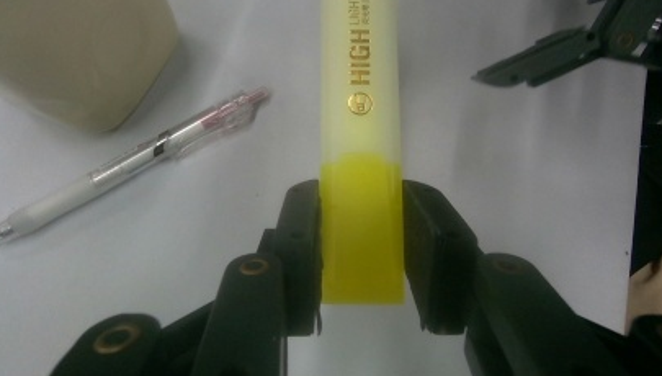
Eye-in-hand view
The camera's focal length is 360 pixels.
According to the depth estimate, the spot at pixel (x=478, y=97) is 20 centimetres from the camera.
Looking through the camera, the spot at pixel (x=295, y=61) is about 20 centimetres away.
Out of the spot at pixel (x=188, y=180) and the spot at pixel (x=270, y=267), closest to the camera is the spot at pixel (x=270, y=267).
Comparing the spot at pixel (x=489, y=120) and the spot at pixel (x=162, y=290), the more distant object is the spot at pixel (x=489, y=120).
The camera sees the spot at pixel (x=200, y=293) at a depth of 17 centimetres.
